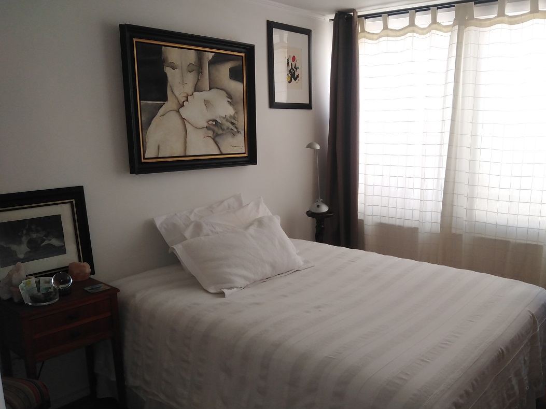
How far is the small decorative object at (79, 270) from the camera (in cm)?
248.7
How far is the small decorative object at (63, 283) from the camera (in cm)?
226.8
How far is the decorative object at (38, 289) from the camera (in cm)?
219.3
